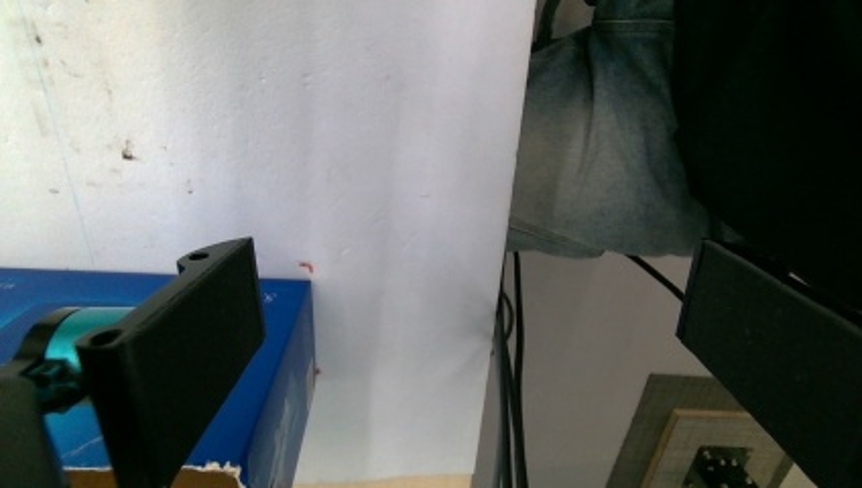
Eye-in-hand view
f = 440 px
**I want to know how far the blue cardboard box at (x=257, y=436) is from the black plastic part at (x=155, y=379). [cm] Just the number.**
14.0

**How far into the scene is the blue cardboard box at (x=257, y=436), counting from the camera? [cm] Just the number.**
20.2

